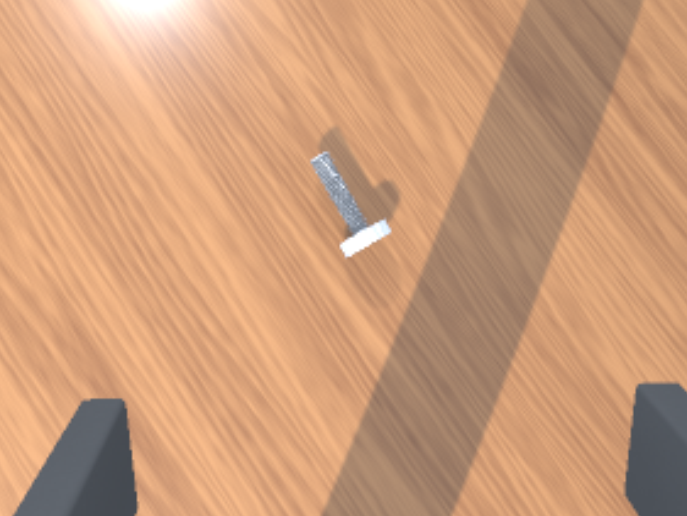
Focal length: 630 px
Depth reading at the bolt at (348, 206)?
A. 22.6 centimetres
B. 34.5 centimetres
B
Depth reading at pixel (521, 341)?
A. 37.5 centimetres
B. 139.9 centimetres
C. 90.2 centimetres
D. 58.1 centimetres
A
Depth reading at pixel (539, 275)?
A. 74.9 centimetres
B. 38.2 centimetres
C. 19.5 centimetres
B
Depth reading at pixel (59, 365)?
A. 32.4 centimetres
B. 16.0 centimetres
A
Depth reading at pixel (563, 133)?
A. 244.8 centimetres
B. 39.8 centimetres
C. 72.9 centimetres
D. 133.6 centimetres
B
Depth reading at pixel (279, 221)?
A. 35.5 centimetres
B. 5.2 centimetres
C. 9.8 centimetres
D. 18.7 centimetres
A
